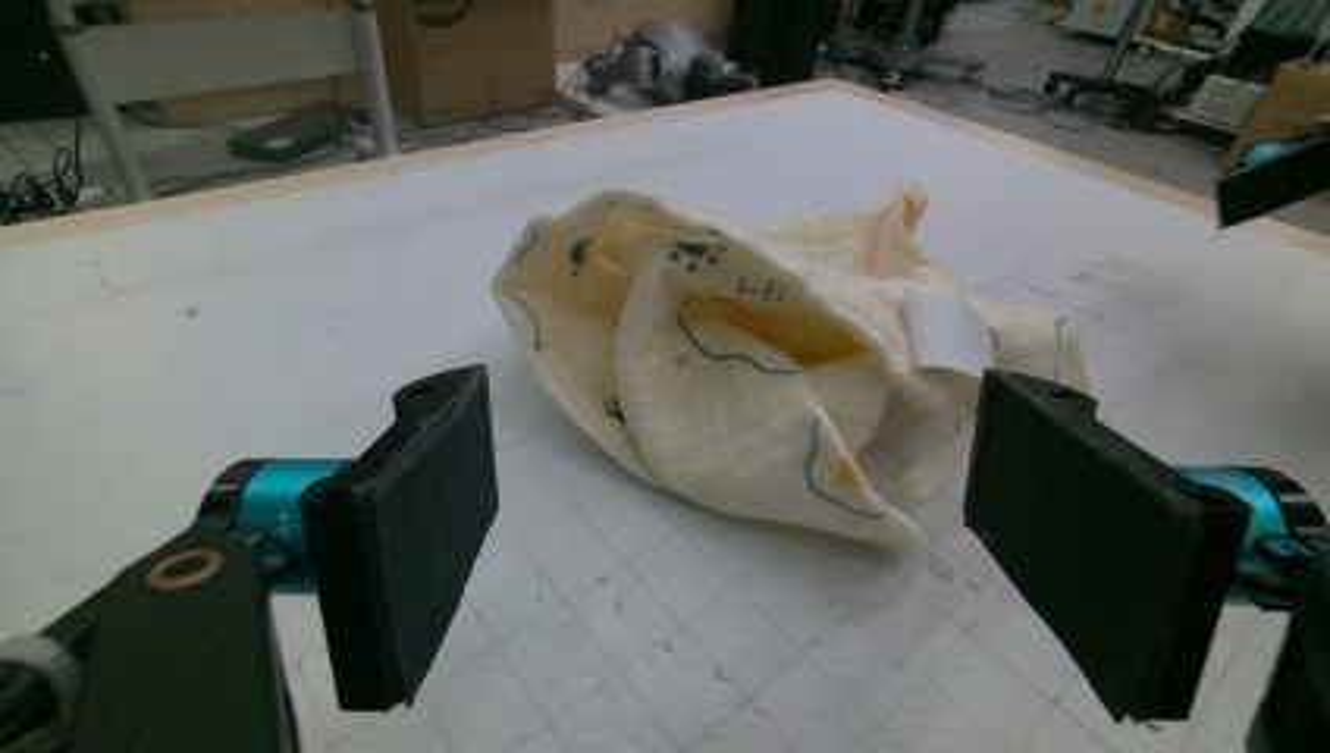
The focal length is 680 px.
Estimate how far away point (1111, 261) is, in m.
0.362
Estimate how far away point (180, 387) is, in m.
0.231
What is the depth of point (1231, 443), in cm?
24.8
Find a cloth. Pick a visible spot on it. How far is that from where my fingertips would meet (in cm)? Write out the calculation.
Where the fingertips would meet: pixel (723, 421), depth ≈ 11.4 cm
Cloth: pixel (738, 378), depth ≈ 20.4 cm
Ahead = object depth - fingertip depth = 20.4 - 11.4 = 9.0 cm
Right of the fingertips ≈ 1.2 cm
Down from the fingertips ≈ -0.7 cm
Straight-line distance = sqrt(ahead^2 + right^2 + down^2) = sqrt(9.0^2 + 1.2^2 + (-0.7)^2) = 9.1 cm
